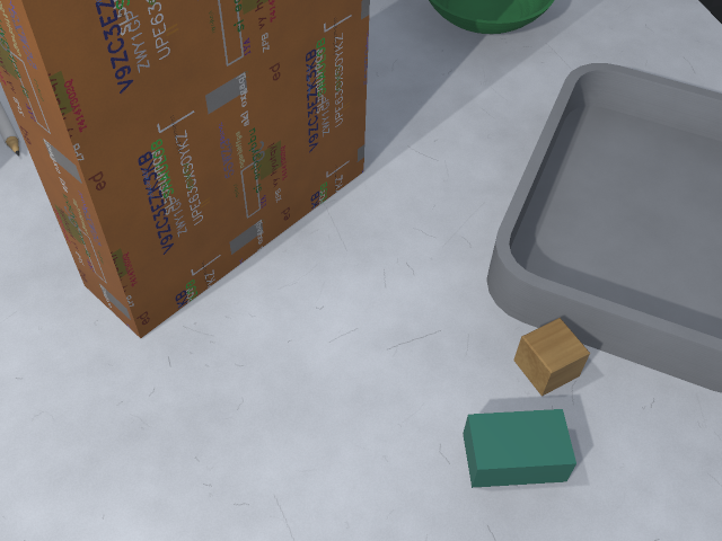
### Is the cube at (551,356) nearer to the camera than the point at (447,245), or the other way round?
the cube at (551,356)

### Say the depth of the block at (518,448). Round it. Say it as you would aloud.
forty centimetres

### Find the distance between the point at (475,486) and the camera. Round it. Say it as you would aloud.
forty-one centimetres

### Determine the additional camera distance of the point at (685,205) over the point at (163,33). Round it. Say it as you would aloud.
nineteen centimetres

